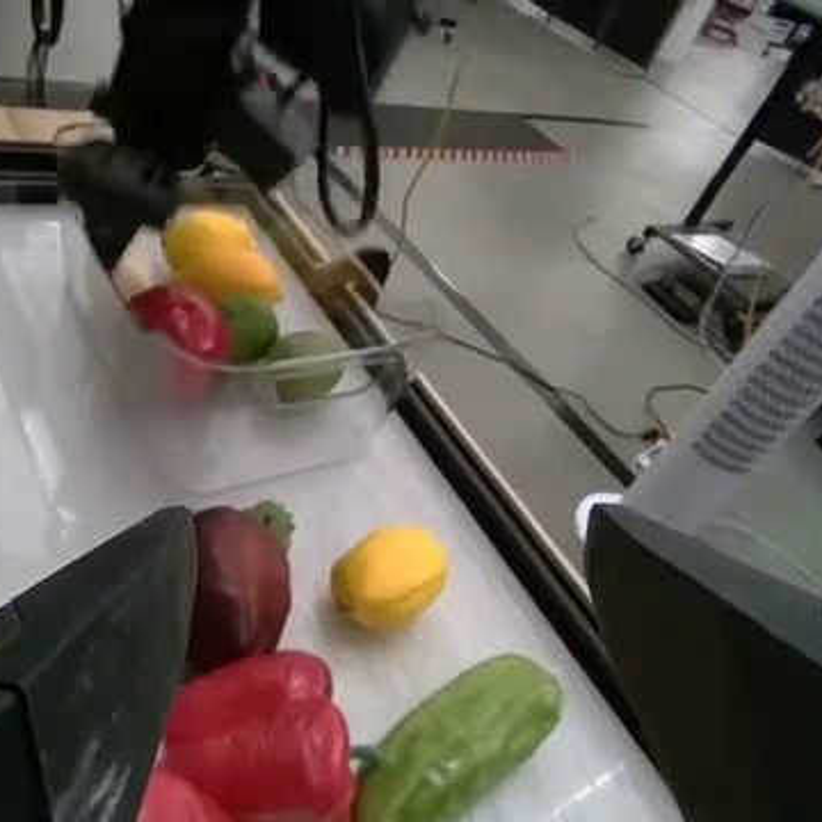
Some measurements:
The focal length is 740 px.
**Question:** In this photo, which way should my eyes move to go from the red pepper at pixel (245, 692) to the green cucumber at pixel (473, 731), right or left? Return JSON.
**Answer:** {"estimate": "right"}

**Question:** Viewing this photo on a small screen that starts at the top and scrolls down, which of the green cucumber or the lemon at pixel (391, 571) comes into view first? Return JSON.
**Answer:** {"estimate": "the lemon"}

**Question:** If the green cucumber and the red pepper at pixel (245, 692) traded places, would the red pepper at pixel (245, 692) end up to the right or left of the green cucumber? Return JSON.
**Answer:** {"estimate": "right"}

